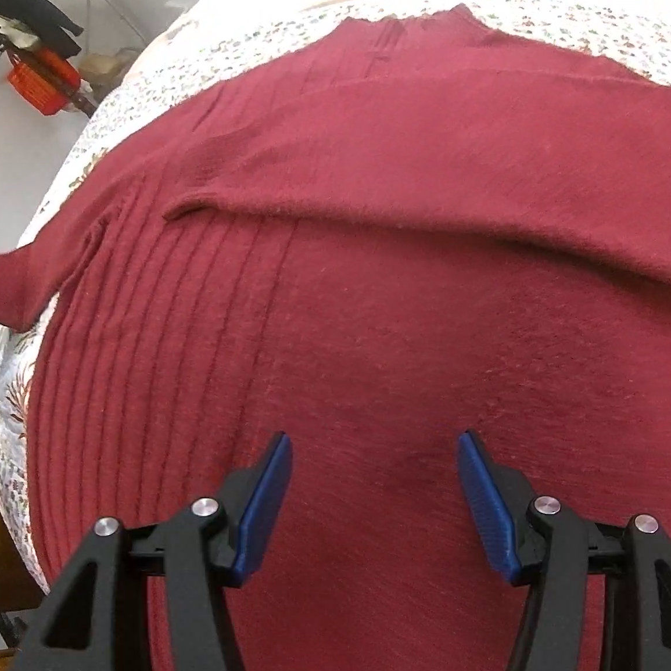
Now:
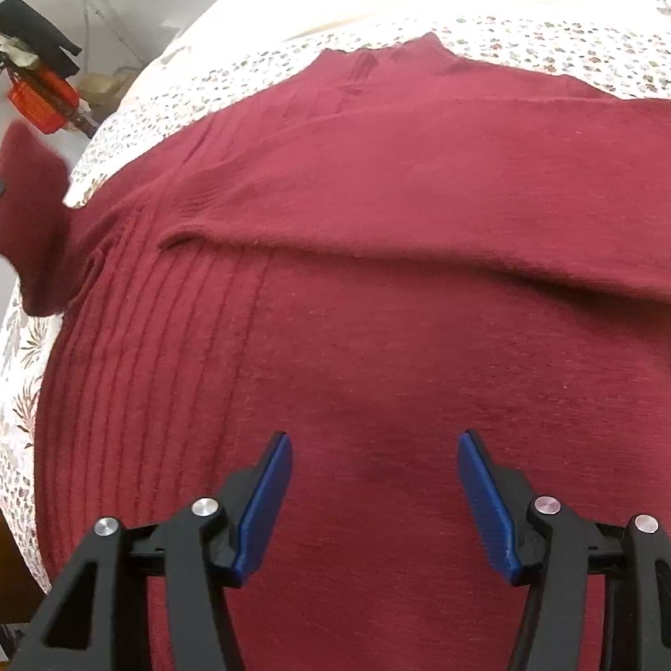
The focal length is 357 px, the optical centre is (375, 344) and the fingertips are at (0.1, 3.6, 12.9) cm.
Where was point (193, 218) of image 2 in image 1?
[202, 186]
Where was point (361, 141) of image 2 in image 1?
[394, 106]
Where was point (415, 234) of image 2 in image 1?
[462, 205]
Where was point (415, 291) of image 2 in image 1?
[465, 269]
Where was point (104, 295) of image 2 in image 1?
[102, 272]
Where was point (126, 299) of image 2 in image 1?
[126, 276]
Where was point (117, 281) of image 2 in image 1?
[116, 257]
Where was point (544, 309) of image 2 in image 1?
[605, 295]
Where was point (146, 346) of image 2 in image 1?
[149, 328]
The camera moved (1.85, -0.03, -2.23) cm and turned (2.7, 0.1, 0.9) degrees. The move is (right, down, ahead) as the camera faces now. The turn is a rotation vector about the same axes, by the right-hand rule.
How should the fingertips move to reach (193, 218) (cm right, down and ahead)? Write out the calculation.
Same point in image 1: (202, 186)
Lens distortion: too large to triangulate
Depth by eye ≈ 23.6 cm
Right of the camera ≈ -14.0 cm
Down from the camera ≈ -9.7 cm
From the fingertips = (right, down, depth) - fingertips = (-14.0, -9.7, 23.6) - (0.1, 3.6, 12.9) = (-14.1, -13.3, 10.7) cm
Between the fingers? no
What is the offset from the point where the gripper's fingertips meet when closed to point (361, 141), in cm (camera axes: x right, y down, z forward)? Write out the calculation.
Same point in image 1: (394, 106)
Lens distortion: too large to triangulate
Depth by eye ≈ 21.4 cm
Right of the camera ≈ -0.9 cm
Down from the camera ≈ -13.8 cm
From the fingertips = (right, down, depth) - fingertips = (-0.9, -13.8, 21.4) - (0.1, 3.6, 12.9) = (-1.0, -17.4, 8.5) cm
Between the fingers? no
